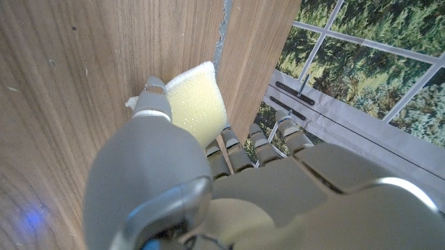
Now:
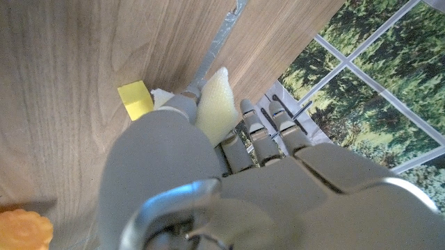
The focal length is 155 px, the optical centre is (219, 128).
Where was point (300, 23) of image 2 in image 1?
[273, 22]
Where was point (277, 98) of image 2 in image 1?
[280, 83]
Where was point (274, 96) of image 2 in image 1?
[277, 82]
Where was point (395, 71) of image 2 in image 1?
[367, 22]
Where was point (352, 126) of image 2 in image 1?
[350, 80]
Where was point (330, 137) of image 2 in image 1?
[335, 97]
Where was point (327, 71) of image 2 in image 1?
[312, 45]
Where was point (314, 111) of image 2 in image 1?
[314, 81]
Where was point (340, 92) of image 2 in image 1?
[329, 57]
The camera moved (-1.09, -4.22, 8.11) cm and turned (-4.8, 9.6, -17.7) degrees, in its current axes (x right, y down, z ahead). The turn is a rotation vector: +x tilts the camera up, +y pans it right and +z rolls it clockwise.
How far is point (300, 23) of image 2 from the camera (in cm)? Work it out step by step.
Match in image 1: (273, 22)
Lens distortion: small, but non-square pixels can throw off triangulation
Depth ≈ 27.1 cm
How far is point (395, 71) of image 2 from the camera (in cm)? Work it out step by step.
Match in image 1: (367, 22)
Lens distortion: small, but non-square pixels can throw off triangulation
Depth ≈ 27.2 cm
